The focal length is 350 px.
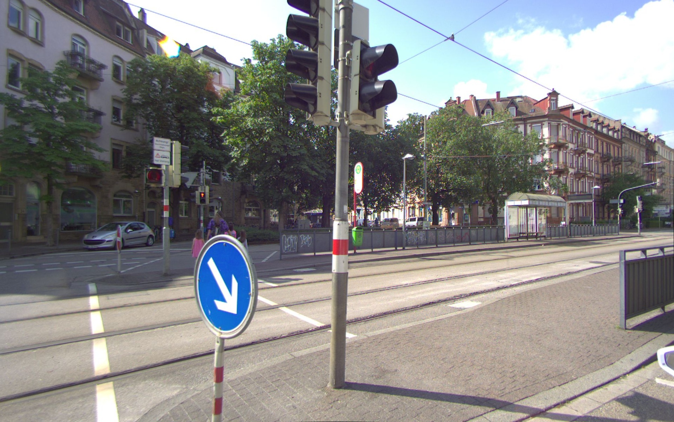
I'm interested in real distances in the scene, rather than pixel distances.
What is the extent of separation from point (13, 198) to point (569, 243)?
32434mm

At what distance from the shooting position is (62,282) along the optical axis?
298 inches

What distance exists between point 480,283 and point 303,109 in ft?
20.1

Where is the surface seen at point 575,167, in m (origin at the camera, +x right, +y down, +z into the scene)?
(37.42, -7.04, 54.70)

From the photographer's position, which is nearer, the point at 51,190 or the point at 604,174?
the point at 51,190

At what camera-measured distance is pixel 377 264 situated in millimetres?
10485

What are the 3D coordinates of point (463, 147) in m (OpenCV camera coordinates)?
(11.88, -6.11, 33.14)

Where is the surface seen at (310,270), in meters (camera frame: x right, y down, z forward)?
(-0.78, 1.49, 9.32)

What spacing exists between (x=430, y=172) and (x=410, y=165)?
16.8 feet

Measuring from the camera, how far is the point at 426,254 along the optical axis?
43.7ft

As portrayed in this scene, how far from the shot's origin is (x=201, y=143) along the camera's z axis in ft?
86.9

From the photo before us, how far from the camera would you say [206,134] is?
32854 mm

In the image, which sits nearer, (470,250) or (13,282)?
(13,282)

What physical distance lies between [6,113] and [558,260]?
29164 mm

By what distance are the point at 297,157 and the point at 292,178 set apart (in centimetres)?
467

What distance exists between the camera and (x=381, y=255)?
40.5ft

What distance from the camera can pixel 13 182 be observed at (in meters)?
20.5

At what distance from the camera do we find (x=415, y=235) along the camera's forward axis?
16.3m

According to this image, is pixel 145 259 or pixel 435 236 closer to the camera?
pixel 145 259

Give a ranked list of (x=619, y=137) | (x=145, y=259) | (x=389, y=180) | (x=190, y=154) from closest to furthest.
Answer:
(x=145, y=259) < (x=190, y=154) < (x=389, y=180) < (x=619, y=137)

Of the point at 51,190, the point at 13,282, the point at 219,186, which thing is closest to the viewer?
the point at 13,282

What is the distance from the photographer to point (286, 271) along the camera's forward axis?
9.10 m

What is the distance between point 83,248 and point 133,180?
14729 mm
